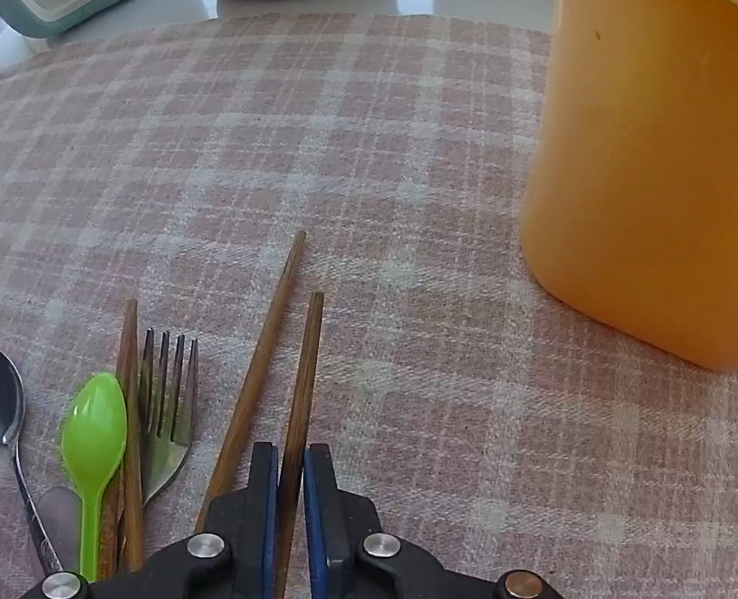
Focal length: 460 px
[INFO] depth offset the metal fork near x=170, y=404 relative to the green plastic spoon near x=95, y=435 (m): 0.025
[INFO] depth offset the surface at x=84, y=330 relative to the surface at x=56, y=512 (m): 0.034
[INFO] depth offset the surface at x=220, y=95 relative to the brown chopstick near x=305, y=367 (m): 0.079
[INFO] depth offset the surface at x=468, y=0 relative to the surface at x=515, y=482 (m): 0.127
